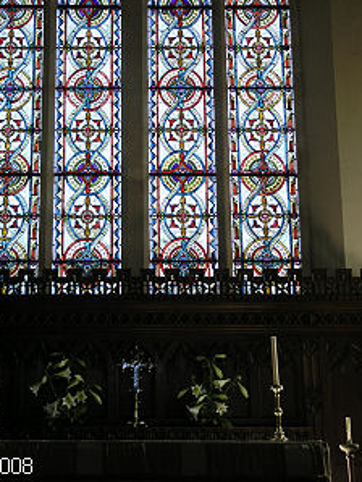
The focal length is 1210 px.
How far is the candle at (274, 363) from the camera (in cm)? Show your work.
Edge pixels: (273, 335), (276, 386)
Real size: about 35.1 cm
Size in the image = sqrt((276 - 273)^2 + (386 - 335)^2) = 51 px
Depth = focal length * real size / size in the image = 1210 * 35.1 / 51 = 832.8 cm
